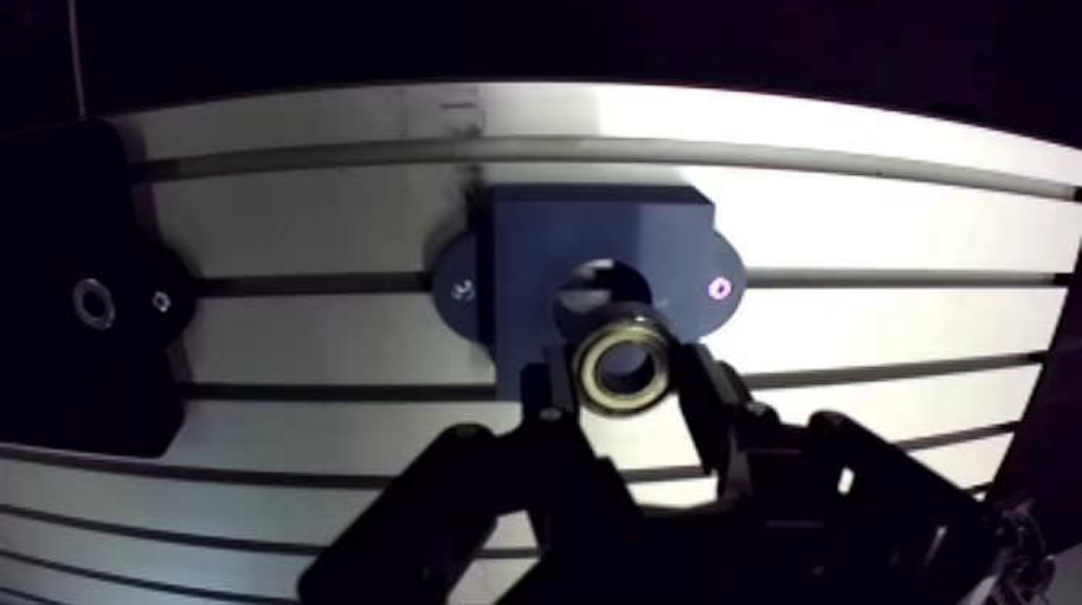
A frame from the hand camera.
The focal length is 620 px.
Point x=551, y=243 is 26 mm above the table.
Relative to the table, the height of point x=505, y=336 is 27 mm.
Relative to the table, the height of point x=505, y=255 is 27 mm.
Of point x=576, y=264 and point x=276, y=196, point x=576, y=264 is higher.
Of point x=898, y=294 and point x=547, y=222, point x=547, y=222 is higher.
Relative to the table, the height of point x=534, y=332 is 27 mm.
